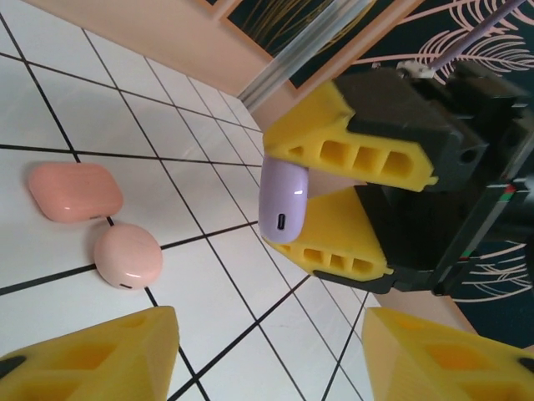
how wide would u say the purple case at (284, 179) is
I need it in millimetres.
20

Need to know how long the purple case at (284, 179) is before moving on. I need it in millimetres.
35

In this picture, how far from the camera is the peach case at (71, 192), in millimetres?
218

